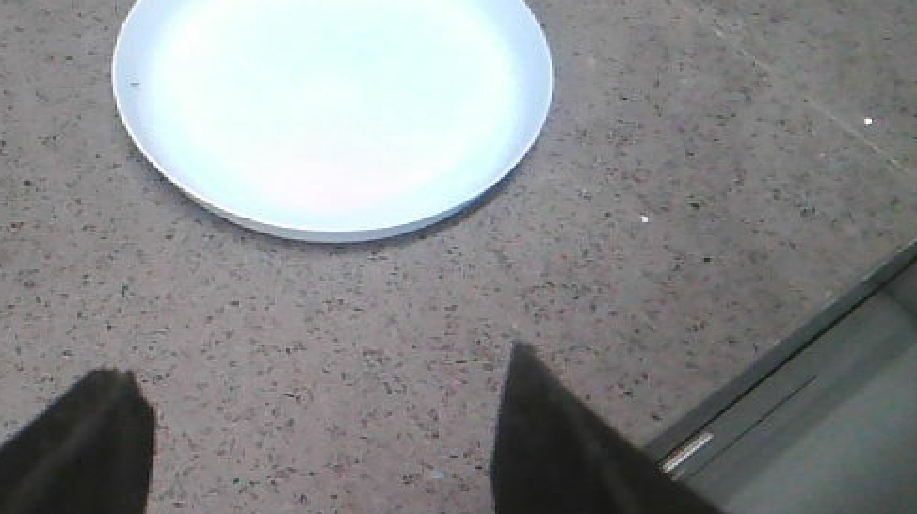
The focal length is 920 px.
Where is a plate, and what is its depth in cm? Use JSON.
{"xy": [332, 80], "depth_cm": 40.3}
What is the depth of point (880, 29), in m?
0.43
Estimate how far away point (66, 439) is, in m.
0.10
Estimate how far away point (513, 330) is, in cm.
33.4
